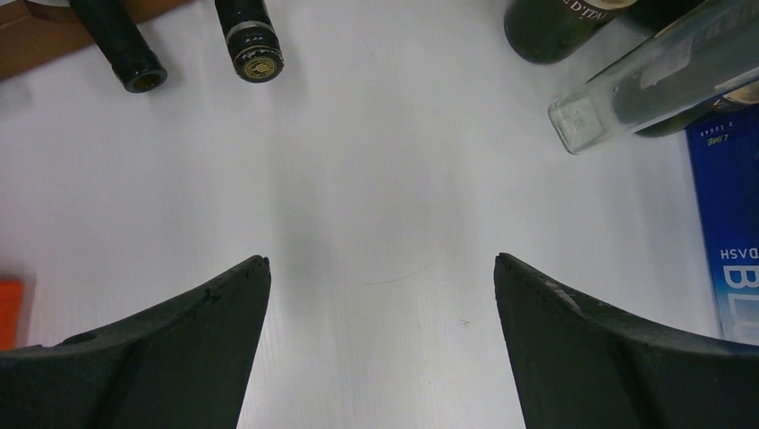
left or right for the wine bottle at (251, 39)
Tell me briefly. -> Going by the photo, left.
Along the viewing direction, how far away is the wine bottle at (251, 39)? Answer in a sentence. -> I'd say 21 centimeters.
